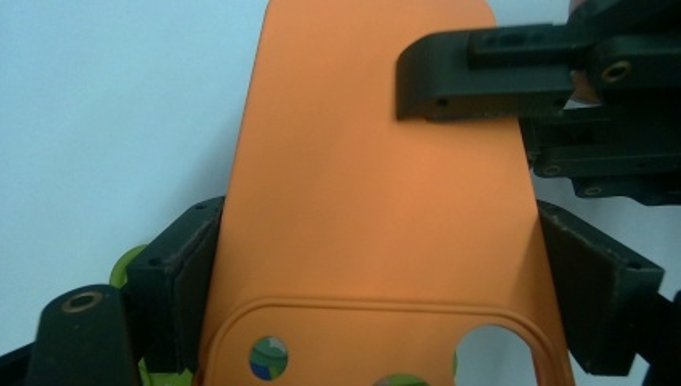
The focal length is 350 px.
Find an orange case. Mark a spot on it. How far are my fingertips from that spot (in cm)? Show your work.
Where the fingertips would meet: at (372, 212), depth ~ 11.2 cm
Orange case: at (381, 254), depth ~ 6.9 cm
Forward = object depth - fingertip depth = 6.9 - 11.2 = -4.3 cm
Right of the fingertips ~ -0.2 cm
Down from the fingertips ~ 0.6 cm
Distance = sqrt(forward**2 + right**2 + down**2) = sqrt((-4.3)**2 + (-0.2)**2 + 0.6**2) = 4.3 cm
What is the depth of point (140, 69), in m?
0.212
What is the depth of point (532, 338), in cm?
6.9
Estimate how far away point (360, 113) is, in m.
0.081
